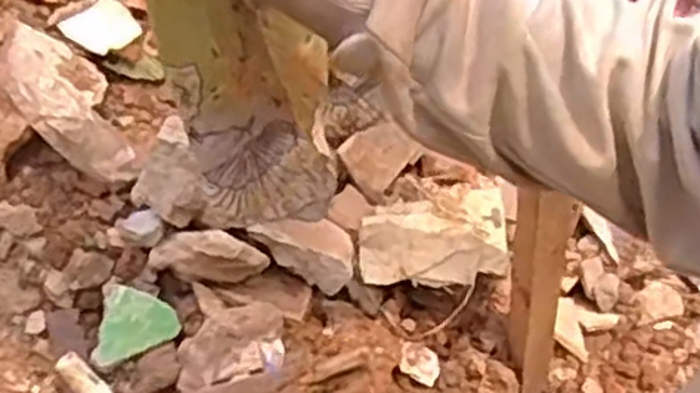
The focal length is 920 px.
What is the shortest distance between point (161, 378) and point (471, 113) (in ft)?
2.605

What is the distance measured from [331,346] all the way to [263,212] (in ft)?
0.991

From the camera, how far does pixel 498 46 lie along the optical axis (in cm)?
39.7

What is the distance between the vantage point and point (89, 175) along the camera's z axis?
3.827ft

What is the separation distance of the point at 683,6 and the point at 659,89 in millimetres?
1298

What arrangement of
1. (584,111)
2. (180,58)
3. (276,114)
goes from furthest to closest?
(276,114) > (180,58) > (584,111)

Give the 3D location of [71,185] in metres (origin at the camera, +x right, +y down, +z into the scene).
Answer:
(-0.342, -0.014, 1.174)

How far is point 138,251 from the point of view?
1143 mm

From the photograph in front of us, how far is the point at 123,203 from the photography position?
1.182 metres

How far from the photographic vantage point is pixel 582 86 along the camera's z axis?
1.314 feet

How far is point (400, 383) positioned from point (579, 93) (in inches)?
33.47

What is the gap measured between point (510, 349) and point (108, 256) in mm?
533

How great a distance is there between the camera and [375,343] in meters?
1.165

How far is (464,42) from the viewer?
0.402 m

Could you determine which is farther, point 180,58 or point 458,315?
point 458,315

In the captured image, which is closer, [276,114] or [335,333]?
[276,114]

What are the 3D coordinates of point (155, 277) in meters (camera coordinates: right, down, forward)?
(-0.236, 0.099, 1.155)

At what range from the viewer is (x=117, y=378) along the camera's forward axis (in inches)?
43.55

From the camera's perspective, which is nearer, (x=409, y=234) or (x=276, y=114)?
(x=276, y=114)

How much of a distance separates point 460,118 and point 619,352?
106.1cm

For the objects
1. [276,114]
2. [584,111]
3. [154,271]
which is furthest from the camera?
[154,271]

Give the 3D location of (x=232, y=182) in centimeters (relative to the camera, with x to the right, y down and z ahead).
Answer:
(-10.5, -1.3, 84.4)

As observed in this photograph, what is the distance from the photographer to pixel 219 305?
3.745 feet
